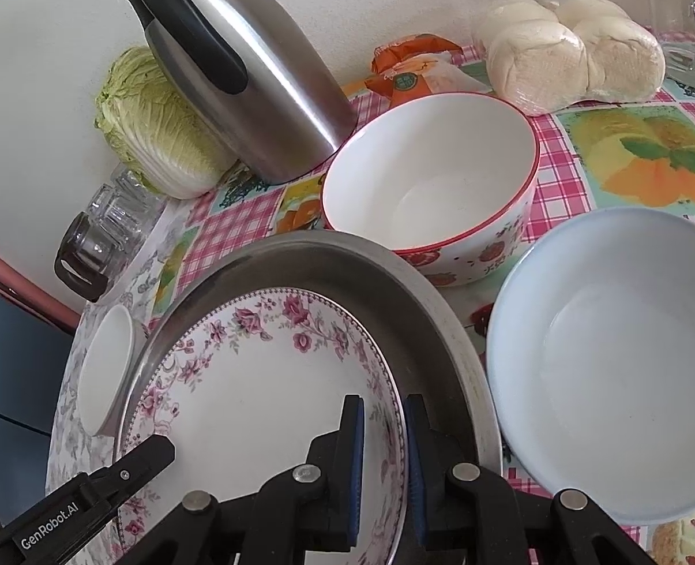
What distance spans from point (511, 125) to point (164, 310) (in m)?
0.35

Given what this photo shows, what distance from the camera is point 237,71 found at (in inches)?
7.99

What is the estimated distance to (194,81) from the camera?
253 millimetres

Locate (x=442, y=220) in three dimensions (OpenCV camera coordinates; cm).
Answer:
(5.7, -3.9, 20.8)

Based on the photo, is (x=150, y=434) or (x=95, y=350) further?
(x=95, y=350)

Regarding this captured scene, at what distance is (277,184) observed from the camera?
346 millimetres

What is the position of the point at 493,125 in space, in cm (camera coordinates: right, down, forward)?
(7.7, -8.7, 16.7)

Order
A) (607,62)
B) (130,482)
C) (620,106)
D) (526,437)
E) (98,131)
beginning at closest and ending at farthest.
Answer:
(526,437) → (130,482) → (607,62) → (620,106) → (98,131)

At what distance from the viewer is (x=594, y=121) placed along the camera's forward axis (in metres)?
0.19

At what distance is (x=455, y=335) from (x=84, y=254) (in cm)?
57.6

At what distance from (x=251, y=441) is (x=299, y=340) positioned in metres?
0.06

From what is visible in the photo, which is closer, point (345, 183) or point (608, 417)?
point (608, 417)

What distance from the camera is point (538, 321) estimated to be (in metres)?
0.12

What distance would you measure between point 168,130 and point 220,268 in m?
0.23

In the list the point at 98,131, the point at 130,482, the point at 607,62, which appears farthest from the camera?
the point at 98,131

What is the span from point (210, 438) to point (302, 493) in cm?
12.9

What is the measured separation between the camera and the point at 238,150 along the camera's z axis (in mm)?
321

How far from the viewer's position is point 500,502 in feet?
0.20

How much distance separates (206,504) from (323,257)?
0.386 feet

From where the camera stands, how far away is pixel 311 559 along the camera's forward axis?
0.12m

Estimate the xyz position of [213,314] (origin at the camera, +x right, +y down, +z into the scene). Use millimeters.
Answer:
(-75, 17, 188)

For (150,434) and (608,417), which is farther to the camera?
(150,434)

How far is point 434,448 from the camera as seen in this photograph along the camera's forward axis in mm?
85
